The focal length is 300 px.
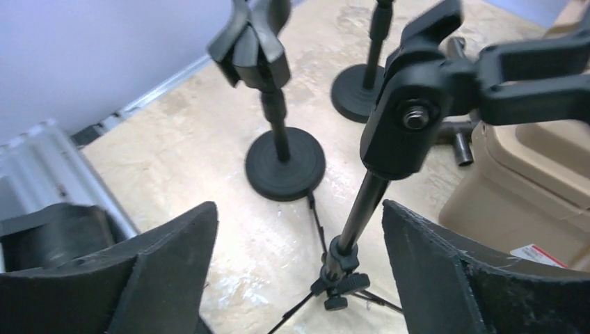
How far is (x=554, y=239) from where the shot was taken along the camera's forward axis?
0.248m

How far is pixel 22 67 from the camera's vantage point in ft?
1.307

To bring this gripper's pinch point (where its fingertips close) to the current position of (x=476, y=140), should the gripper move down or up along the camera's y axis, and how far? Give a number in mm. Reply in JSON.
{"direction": "up", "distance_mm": 50}

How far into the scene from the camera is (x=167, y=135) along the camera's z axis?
45.2 cm

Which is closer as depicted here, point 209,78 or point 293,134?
point 293,134

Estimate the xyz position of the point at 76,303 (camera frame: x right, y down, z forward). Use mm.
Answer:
(-42, 25, 56)

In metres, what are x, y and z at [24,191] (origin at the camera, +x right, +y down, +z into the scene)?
(-0.381, 0.027, 0.411)

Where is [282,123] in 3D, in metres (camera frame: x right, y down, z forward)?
(-0.020, -0.052, 0.329)

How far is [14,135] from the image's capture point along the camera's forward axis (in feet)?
1.458

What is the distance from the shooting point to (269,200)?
0.394 metres

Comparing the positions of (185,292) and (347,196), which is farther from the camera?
(347,196)

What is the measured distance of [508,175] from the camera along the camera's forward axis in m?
0.212

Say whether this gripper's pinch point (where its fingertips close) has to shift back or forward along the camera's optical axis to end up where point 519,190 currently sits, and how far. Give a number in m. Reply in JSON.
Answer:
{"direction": "forward", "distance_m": 0.068}

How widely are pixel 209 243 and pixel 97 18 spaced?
452mm

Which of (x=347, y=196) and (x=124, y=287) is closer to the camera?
(x=124, y=287)

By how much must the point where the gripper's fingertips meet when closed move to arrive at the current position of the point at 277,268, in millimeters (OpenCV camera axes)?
(-25, 88, 205)

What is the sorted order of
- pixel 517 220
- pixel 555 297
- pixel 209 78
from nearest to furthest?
pixel 555 297 → pixel 517 220 → pixel 209 78

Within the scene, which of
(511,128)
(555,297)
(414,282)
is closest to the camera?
(555,297)

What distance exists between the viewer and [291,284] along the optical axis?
0.345 meters

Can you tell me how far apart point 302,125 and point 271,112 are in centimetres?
14.6

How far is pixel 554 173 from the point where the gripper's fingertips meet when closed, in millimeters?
170

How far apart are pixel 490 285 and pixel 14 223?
31.1 cm

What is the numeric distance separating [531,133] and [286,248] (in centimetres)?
26.6

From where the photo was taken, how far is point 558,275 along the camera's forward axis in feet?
0.192

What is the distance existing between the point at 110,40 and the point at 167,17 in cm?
9.4

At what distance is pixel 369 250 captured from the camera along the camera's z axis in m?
0.359

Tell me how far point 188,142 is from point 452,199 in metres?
0.356
